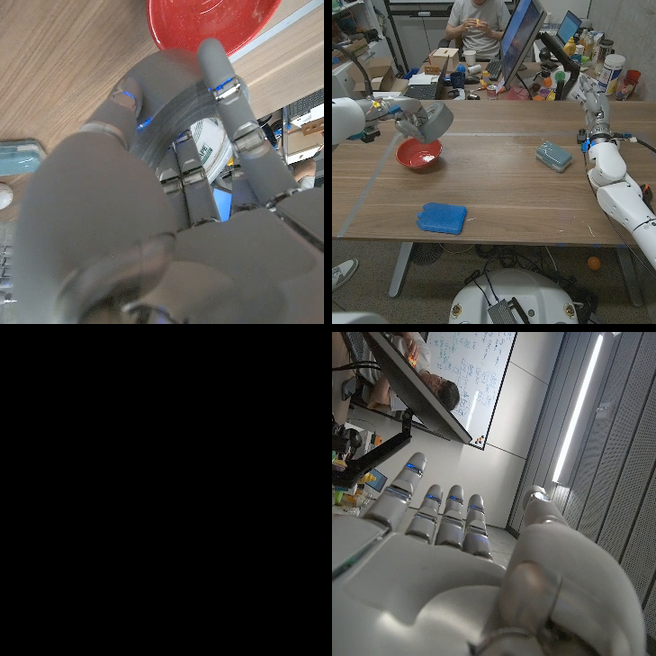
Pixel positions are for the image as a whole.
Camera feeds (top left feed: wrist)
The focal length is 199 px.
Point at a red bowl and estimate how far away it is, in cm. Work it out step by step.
Position in the image: (212, 21)
Edges: (150, 27), (263, 27)
Size in the image = 263 - 150 = 113 px
Actual size ≈ 14.3 cm
Distance = focal length * actual size / size in the image = 199 * 14.3 / 113 = 25.2 cm
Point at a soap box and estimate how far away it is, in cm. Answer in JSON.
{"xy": [11, 155], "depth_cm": 42.1}
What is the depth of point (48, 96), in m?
0.355
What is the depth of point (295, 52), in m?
0.387
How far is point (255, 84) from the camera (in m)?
0.443
